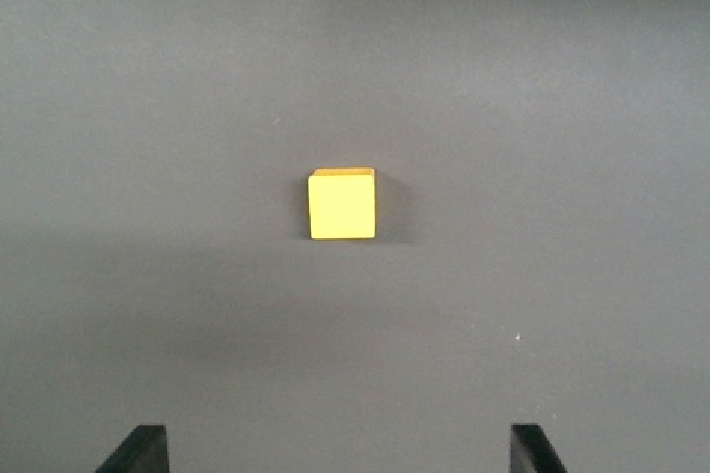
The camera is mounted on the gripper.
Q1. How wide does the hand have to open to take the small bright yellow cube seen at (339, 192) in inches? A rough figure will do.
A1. approx. 2 in

